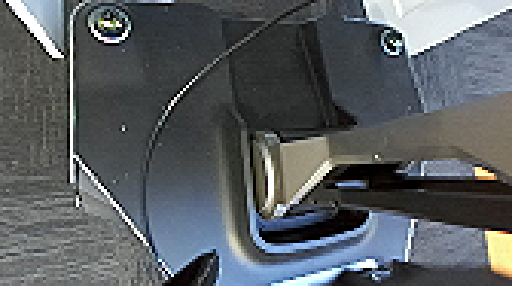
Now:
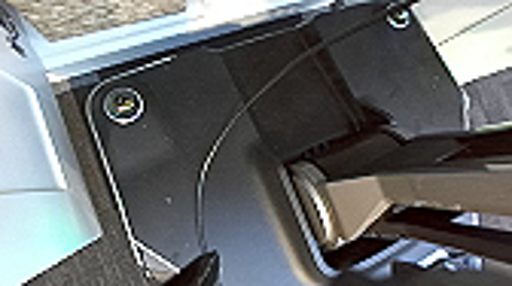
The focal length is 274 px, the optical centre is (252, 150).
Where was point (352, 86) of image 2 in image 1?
[332, 87]
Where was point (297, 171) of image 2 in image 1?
[258, 136]
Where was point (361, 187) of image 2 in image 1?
[310, 147]
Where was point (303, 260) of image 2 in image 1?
[238, 225]
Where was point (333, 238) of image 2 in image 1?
[273, 205]
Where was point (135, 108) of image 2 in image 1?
[120, 30]
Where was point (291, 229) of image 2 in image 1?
[235, 193]
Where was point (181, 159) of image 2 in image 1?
[149, 95]
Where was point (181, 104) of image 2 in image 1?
[167, 46]
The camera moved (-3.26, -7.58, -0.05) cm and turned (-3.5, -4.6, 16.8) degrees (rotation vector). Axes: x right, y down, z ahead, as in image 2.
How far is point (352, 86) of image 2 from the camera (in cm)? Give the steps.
Same point in image 1: (332, 87)
Lens distortion: small
With the camera's turn undone = (332, 87) rotated by (3.5, 4.6, -16.8) degrees = (333, 43)
Shift in y = 43 - 86 = -43 px
Pixels from centre = 43 - 150 = -107 px
Depth = (focal length * move down - pixels from centre * move ahead) / shift = (274 * (-7.58) - (-107) * (-0.05)) / (-43) = (-2076.92 - 5.35) / (-43) = -2082.27 / (-43) = 48.4 cm
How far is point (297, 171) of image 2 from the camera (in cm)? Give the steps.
Same point in image 1: (258, 136)
Lens distortion: small
With the camera's turn undone = (258, 136) rotated by (3.5, 4.6, -16.8) degrees = (273, 115)
Shift in y = 115 - 171 = -56 px
Pixels from centre = 115 - 150 = -35 px
Depth = (focal length * move down - pixels from centre * move ahead) / shift = (274 * (-7.58) - (-35) * (-0.05)) / (-56) = (-2076.92 - 1.75) / (-56) = -2078.67 / (-56) = 37.1 cm
